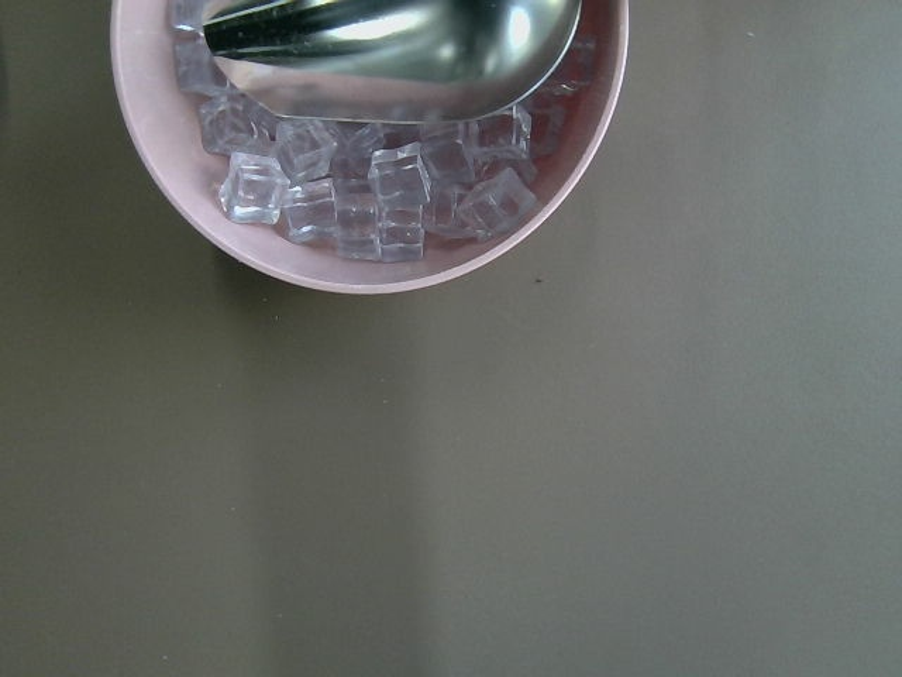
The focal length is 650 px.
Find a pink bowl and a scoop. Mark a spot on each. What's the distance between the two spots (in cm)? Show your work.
Pink bowl: pixel (161, 119), depth ≈ 27.0 cm
Scoop: pixel (336, 59), depth ≈ 25.3 cm
Difference in the image plane ≈ 7.8 cm
Depth difference = 27.0 − 25.3 = 1.7 cm
Straight-line distance = √(difference in the image plane² + depth difference²) = √(7.8² + 1.7²) = 8.0 cm
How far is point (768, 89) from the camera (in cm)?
32.9
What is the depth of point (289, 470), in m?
0.36
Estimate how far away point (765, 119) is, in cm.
33.0
